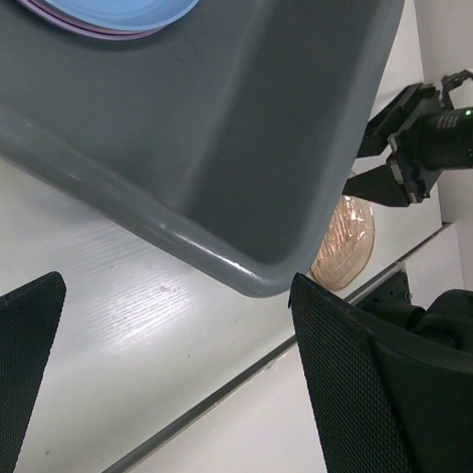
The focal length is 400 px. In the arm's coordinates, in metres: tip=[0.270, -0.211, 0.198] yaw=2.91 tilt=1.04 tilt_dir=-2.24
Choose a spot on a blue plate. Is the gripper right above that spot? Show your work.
Blue plate: pixel (115, 10)
Going straight down, the gripper lands at: (43, 258)
Gap right in the picture ~ 0.039 m
Gap up in the picture ~ 0.184 m
Picture right, in the arm's axes = (cos(yaw), sin(yaw)) = (cos(2.91), sin(2.91)) = (-0.973, 0.230)
Picture up, in the arm's axes = (-sin(yaw), cos(yaw)) = (-0.230, -0.973)
Move = gap right * picture right + gap up * picture up = 0.039 * (-0.973, 0.230) + 0.184 * (-0.230, -0.973) = (-0.080, -0.170) m
New position = tip + move = (0.270, -0.211) + (-0.080, -0.170) = (0.190, -0.381) m
Distance to move = sqrt((-0.080)**2 + (-0.170)**2) = 0.188 m
Lined up (within 0.02 m)? 0.188 >= 0.02, so no
